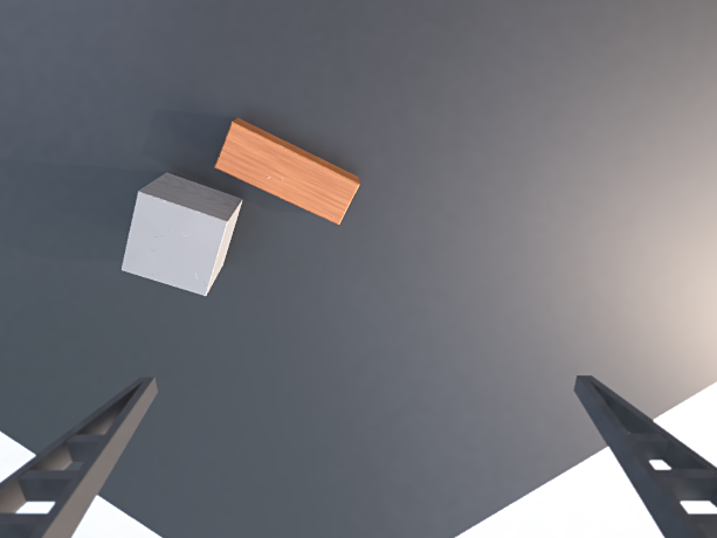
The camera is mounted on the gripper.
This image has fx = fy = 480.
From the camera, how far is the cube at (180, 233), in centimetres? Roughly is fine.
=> 21 cm
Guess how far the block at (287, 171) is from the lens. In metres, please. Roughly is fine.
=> 0.22 m
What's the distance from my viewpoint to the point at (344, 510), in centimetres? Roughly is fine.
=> 33 cm
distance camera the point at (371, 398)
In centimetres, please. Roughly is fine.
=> 29 cm
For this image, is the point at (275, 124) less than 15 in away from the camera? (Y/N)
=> Y
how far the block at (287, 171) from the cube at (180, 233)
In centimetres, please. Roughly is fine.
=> 5 cm
